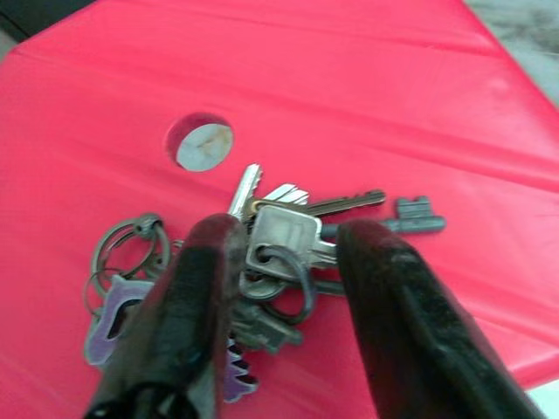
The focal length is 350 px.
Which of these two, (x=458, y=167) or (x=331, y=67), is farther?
(x=331, y=67)

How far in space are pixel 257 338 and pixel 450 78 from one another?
0.120 m

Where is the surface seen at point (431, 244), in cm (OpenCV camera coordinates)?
(5.0, 1.3, 11.5)

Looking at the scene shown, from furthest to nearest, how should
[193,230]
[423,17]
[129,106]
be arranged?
[129,106], [423,17], [193,230]

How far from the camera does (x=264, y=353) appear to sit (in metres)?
0.113

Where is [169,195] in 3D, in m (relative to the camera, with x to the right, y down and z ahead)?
(-0.046, -0.005, 0.149)

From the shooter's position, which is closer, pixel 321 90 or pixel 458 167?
pixel 458 167

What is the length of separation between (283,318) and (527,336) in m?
0.069

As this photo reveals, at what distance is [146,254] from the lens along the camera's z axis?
0.422 ft

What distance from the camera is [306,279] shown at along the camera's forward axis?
0.351 feet

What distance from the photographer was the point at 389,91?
0.141 metres

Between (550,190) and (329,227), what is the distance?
71mm

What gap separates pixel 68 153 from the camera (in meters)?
0.173

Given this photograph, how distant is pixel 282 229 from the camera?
11.8 centimetres

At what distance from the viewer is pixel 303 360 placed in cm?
10.8

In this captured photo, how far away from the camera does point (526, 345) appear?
9.8 centimetres

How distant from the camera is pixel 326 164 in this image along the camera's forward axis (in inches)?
5.37

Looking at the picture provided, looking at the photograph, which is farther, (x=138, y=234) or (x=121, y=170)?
(x=121, y=170)

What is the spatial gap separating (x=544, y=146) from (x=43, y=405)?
0.191 meters

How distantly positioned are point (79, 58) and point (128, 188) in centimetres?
10.1

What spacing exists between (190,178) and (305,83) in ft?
0.212

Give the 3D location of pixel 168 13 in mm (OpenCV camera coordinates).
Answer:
(-62, -108, 196)

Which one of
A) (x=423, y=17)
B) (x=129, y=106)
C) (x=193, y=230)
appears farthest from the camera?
(x=129, y=106)
